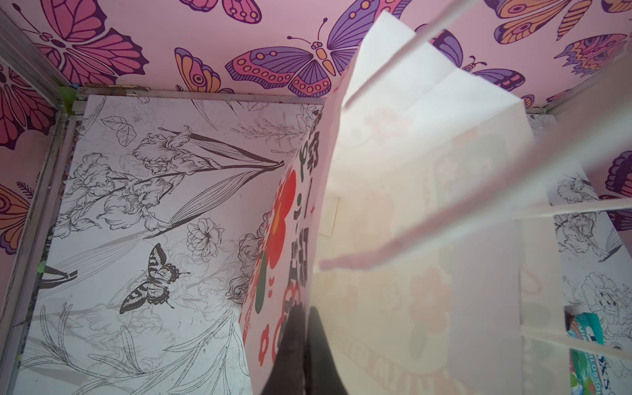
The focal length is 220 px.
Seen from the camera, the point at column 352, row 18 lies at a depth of 36.5 cm.
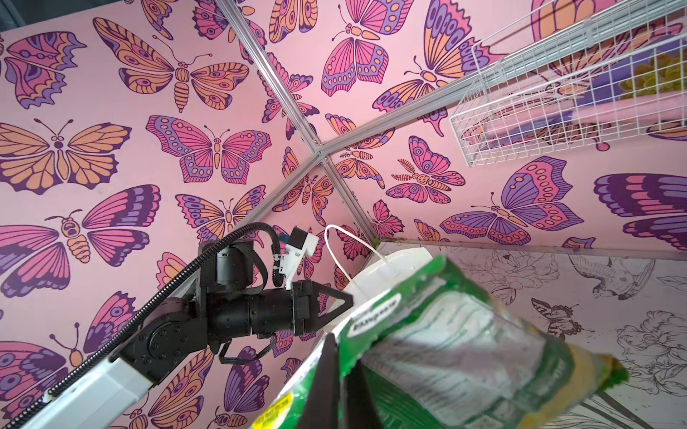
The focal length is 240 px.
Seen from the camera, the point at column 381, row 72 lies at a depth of 55.7 cm.
